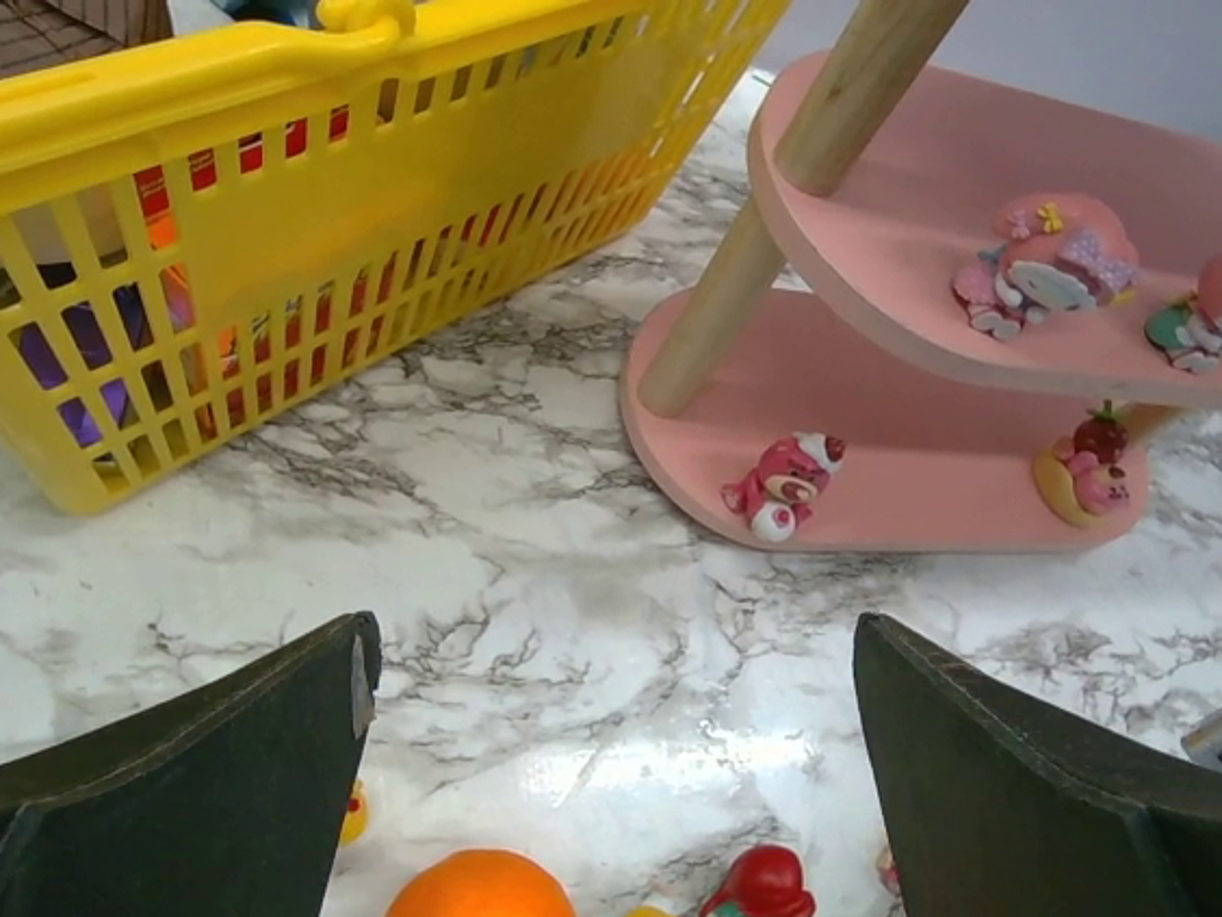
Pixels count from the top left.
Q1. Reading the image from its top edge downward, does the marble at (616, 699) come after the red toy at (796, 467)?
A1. yes

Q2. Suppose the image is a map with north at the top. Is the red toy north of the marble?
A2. yes

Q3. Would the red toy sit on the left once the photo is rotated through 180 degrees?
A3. yes

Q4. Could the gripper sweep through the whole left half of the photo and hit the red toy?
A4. no

